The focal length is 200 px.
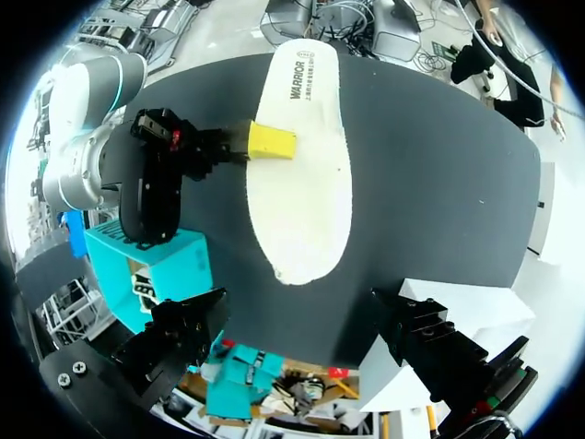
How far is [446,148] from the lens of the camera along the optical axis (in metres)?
0.237

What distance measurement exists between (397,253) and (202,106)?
1.513 ft

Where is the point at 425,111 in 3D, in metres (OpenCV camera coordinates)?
(0.219, -0.183, 0.231)

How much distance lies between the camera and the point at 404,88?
0.229 m

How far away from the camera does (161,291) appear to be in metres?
0.242

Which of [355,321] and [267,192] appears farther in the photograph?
[355,321]

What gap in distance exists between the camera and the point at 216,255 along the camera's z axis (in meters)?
0.383

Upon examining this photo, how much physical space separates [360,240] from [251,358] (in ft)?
4.144

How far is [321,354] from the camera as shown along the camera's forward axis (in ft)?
1.289

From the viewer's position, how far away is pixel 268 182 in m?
0.149

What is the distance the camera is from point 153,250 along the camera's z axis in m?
0.271

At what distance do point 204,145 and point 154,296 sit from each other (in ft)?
1.332

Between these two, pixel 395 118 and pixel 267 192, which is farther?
pixel 395 118

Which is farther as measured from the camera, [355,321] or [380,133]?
[355,321]

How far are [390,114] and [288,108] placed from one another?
0.202 m

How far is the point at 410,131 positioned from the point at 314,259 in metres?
0.264

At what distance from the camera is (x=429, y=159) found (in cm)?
25.0

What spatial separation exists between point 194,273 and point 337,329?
31.8 cm

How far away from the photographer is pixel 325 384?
1.270 meters

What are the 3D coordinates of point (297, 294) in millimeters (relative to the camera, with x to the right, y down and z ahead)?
(9, 147, 362)

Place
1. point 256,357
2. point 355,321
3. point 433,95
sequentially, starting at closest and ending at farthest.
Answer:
point 433,95 < point 355,321 < point 256,357

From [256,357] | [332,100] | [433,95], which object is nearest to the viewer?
[332,100]

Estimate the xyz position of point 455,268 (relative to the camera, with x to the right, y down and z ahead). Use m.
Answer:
(0.321, 0.095, 0.274)
